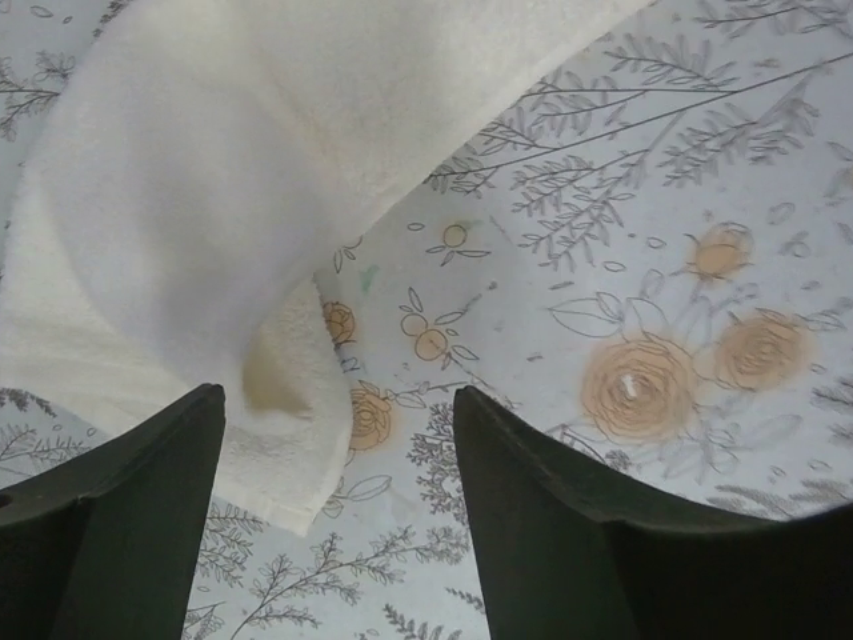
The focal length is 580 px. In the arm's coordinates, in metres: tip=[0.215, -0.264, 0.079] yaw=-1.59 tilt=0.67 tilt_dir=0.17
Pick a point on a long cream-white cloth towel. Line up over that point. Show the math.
Long cream-white cloth towel: pixel (256, 116)
Going straight down, the gripper lands at: (370, 333)
Gap right in the image ≈ -0.039 m
Gap up in the image ≈ 0.078 m
Image right, in the arm's axes = (cos(yaw), sin(yaw)) = (cos(-1.59), sin(-1.59)) = (-0.019, -1.000)
Image up, in the arm's axes = (-sin(yaw), cos(yaw)) = (1.000, -0.019)
Move = gap right × image right + gap up × image up = -0.039 × (-0.019, -1.000) + 0.078 × (1.000, -0.019) = (0.079, 0.038) m
Goal = tip + move = (0.215, -0.264) + (0.079, 0.038) = (0.294, -0.226) m
Length of the move = √(0.079² + 0.038²) = 0.088 m
Lined up already (within 0.02 m)? 0.088 ≥ 0.02, so no
